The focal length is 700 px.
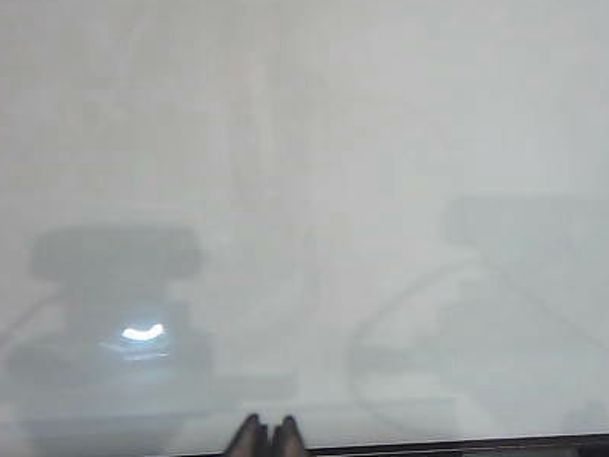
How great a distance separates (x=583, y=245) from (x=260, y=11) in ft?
0.744

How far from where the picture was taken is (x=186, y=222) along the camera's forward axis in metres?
0.369

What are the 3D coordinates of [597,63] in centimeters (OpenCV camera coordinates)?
(13.3, -7.4, 30.8)

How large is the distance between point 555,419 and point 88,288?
340 mm

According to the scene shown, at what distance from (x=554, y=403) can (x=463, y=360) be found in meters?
0.090

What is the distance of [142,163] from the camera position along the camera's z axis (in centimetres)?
34.1

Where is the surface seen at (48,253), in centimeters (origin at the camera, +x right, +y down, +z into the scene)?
(-13.5, 1.3, 38.1)

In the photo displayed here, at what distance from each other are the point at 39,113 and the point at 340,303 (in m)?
0.197

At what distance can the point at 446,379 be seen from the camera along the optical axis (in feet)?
1.559

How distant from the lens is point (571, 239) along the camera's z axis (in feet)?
1.268

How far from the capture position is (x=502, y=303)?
42.3 centimetres

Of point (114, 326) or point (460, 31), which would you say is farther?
point (114, 326)

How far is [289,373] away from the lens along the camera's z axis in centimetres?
46.4

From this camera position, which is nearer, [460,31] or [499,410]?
[460,31]

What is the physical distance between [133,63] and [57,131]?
53 millimetres

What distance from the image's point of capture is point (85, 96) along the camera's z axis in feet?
1.031

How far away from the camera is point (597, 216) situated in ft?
1.229

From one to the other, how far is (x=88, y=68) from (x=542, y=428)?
1.341ft

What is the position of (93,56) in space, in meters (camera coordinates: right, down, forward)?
(-0.091, -0.074, 0.301)

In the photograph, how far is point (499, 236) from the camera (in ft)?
1.256

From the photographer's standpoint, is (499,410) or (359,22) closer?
(359,22)
